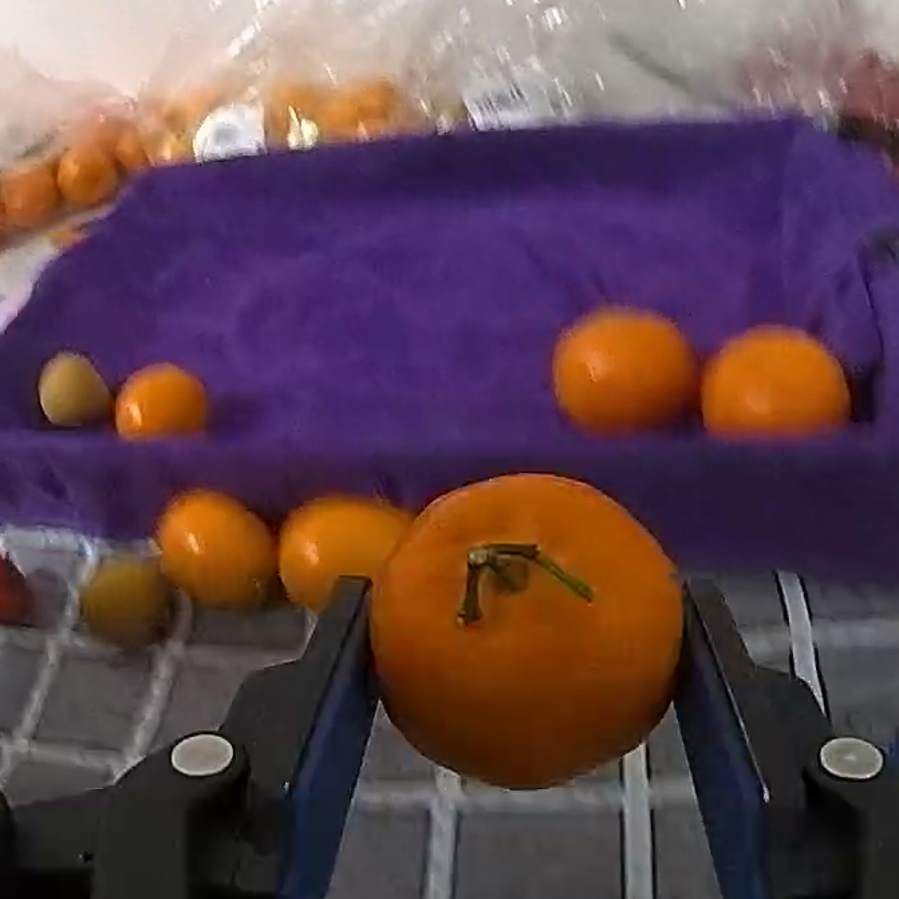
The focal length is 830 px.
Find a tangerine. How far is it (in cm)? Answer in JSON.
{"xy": [521, 607], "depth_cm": 9.7}
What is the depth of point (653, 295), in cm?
30.1
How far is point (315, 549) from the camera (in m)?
0.200
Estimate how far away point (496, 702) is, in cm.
9.3
